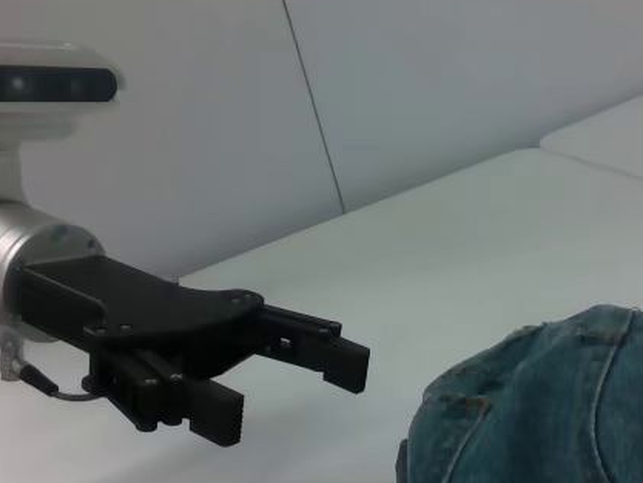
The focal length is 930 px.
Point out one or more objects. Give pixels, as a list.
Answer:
- shorts (620, 477)

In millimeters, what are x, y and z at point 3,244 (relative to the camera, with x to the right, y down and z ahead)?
(-142, 2, 425)

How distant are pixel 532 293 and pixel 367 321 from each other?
4.53 inches

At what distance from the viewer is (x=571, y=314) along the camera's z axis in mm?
579

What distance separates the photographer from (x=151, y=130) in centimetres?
80.5

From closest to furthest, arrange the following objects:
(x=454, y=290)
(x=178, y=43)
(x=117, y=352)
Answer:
(x=117, y=352) < (x=454, y=290) < (x=178, y=43)

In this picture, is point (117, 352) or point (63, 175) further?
point (63, 175)

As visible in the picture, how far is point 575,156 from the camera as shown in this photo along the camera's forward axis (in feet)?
2.726

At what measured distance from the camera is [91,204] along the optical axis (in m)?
0.813

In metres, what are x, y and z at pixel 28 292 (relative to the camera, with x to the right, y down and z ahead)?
(-0.128, 0.023, 0.416)

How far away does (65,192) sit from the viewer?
802 mm

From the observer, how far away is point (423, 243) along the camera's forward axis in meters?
0.751

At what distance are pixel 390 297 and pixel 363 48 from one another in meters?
0.263

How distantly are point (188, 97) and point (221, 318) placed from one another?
1.463ft

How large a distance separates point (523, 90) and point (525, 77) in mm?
12

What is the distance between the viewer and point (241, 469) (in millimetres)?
523

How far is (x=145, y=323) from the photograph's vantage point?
0.382 m

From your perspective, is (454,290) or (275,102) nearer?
(454,290)
